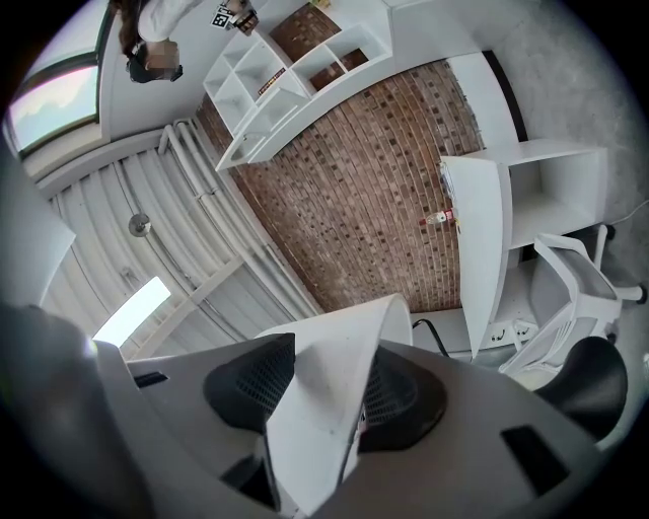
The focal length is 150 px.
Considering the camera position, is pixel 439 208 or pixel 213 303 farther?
pixel 213 303

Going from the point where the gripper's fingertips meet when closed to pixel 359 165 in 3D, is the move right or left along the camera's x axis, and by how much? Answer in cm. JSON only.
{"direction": "right", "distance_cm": 25.4}

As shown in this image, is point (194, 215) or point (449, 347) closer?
point (449, 347)

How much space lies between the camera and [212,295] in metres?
1.401

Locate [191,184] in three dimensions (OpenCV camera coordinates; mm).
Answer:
(-1465, -816, 1247)

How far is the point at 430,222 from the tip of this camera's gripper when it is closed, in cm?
101.5

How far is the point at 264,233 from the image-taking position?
1.723 metres

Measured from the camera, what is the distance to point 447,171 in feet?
2.081

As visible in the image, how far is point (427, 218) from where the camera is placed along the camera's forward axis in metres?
0.830

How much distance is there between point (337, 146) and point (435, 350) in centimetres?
187.6

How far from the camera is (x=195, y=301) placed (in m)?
1.083

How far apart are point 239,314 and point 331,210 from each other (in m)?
1.534

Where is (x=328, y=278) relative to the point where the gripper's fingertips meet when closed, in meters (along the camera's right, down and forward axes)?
(0.034, 0.167, 1.698)

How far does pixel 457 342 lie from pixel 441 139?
1.601m

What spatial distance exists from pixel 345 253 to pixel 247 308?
52.21 inches

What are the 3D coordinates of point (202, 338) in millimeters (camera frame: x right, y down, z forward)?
(-1244, 790, 1195)

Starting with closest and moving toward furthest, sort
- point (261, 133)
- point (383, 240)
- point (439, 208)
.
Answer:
point (261, 133) < point (439, 208) < point (383, 240)

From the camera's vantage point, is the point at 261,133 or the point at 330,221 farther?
the point at 330,221

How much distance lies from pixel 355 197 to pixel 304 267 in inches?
40.72

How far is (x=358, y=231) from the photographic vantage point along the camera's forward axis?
1320mm

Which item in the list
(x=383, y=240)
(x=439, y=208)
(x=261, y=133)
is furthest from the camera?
(x=383, y=240)

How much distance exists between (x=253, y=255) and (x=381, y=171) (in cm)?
148.1

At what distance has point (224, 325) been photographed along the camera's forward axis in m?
1.420

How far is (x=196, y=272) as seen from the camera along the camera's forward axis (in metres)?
1.298

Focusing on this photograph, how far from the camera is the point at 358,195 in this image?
44.77 inches

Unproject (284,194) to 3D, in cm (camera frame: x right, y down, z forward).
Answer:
(-39.5, -62.9, 137.1)

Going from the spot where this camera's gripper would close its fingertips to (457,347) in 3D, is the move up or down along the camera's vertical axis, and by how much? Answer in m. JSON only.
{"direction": "down", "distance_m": 0.709}
